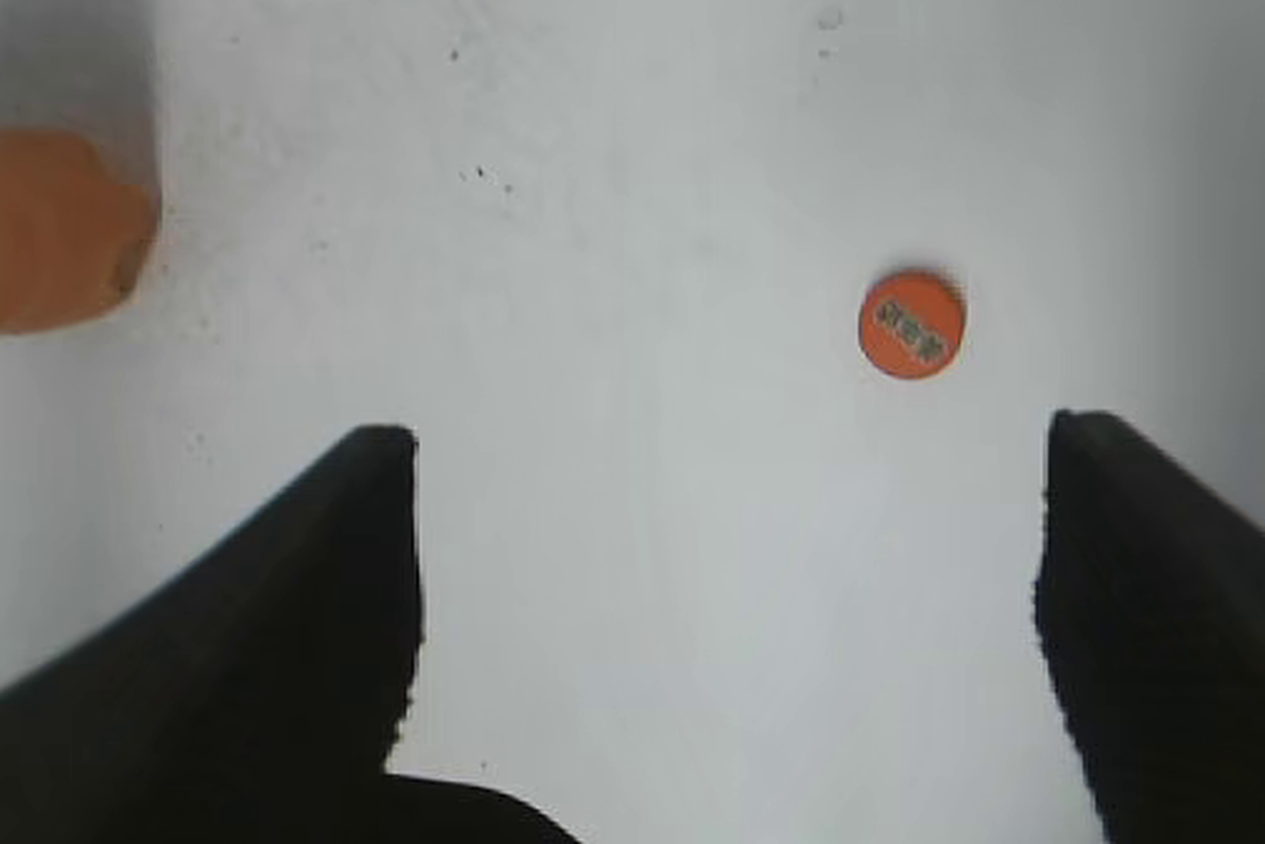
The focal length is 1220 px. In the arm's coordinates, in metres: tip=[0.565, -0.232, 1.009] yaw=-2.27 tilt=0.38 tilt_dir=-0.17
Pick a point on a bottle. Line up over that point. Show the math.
Bottle: pixel (43, 230)
Spot straight below the gripper: (877, 266)
Gap right in the picture ≈ -0.227 m
Gap up in the picture ≈ 0.012 m
Picture right, in the arm's axes = (cos(yaw), sin(yaw)) = (cos(-2.27), sin(-2.27)) = (-0.644, -0.765)
Picture up, in the arm's axes = (-sin(yaw), cos(yaw)) = (0.765, -0.644)
Move = gap right * picture right + gap up * picture up = -0.227 * (-0.644, -0.765) + 0.012 * (0.765, -0.644) = (0.155, 0.166) m
New position = tip + move = (0.565, -0.232) + (0.155, 0.166) = (0.720, -0.066) m
Distance to move = sqrt(0.155^2 + 0.166^2) = 0.227 m
Lined up before the move (within 0.02 m)? 0.227 >= 0.02, so no
